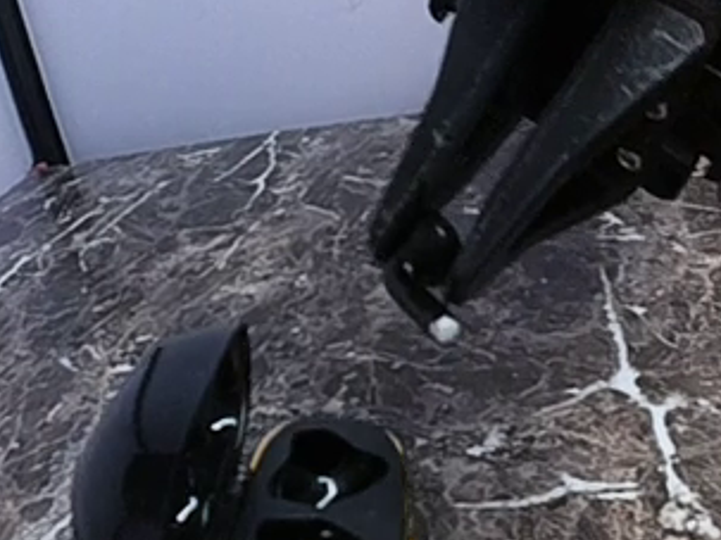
<question>what depth is the point at (186, 167) at</question>
<answer>about 73.8 cm</answer>
<question>What's the camera depth reading for the point at (472, 360)?</question>
<answer>about 38.6 cm</answer>
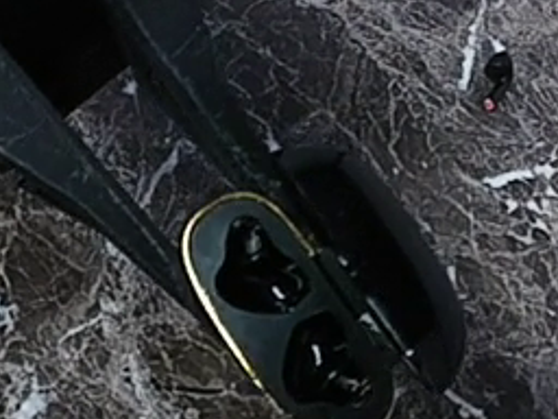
<question>what depth is the point at (94, 201) at</question>
<answer>about 14.4 cm</answer>
<question>What's the camera depth reading for the point at (554, 114)?</question>
<answer>about 35.5 cm</answer>
